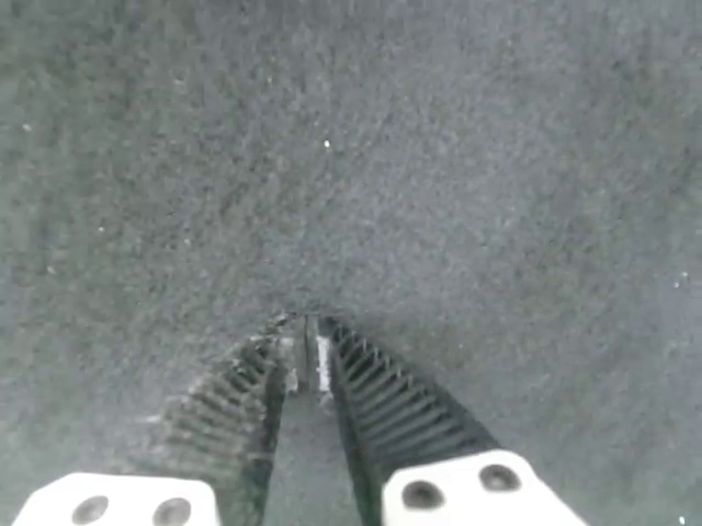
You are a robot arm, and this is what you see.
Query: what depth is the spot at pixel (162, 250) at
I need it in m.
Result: Around 0.120 m
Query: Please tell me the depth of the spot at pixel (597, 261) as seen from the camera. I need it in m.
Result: Around 0.135 m
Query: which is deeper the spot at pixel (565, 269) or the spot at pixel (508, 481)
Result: The spot at pixel (565, 269)
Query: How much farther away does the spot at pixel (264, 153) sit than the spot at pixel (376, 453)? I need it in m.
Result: Around 0.025 m
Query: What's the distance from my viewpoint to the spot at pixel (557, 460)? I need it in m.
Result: Around 0.148 m
